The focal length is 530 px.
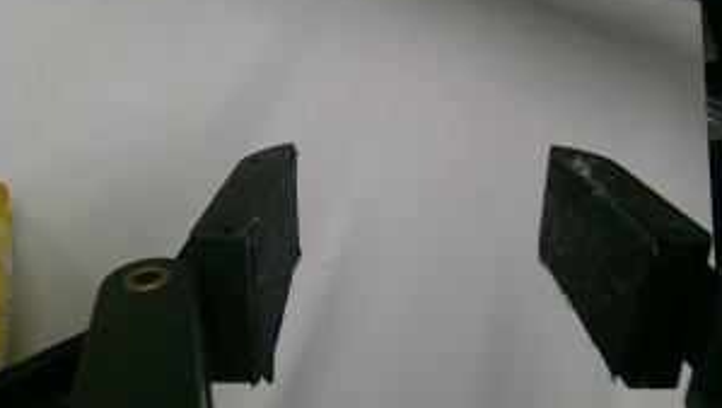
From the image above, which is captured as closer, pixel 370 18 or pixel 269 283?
pixel 269 283

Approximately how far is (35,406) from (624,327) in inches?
3.14

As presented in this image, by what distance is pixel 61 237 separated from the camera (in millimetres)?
163

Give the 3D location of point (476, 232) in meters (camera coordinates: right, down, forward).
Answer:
(0.044, 0.011, 0.200)

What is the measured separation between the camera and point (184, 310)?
6.6 cm

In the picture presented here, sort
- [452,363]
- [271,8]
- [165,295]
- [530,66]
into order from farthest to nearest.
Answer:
[530,66], [271,8], [452,363], [165,295]

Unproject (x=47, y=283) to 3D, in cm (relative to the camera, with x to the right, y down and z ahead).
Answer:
(-9.3, 2.3, 15.6)

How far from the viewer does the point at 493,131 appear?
0.736 ft

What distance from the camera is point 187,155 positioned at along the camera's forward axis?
186 millimetres

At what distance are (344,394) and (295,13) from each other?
159mm

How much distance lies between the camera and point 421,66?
23.2 cm

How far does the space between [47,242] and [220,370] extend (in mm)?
112

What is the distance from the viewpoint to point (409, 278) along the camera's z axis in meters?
0.184

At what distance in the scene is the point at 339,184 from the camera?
0.195m

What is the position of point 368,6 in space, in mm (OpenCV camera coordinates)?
(3, -93, 241)

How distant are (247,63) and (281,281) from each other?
0.454 feet

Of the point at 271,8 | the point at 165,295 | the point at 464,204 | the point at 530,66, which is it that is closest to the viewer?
the point at 165,295

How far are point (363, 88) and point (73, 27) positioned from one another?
115 mm

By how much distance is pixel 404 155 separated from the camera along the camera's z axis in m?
0.207

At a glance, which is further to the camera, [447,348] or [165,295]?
[447,348]

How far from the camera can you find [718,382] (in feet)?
0.226

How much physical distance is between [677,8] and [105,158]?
1.029 ft

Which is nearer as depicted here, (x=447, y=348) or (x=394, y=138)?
(x=447, y=348)
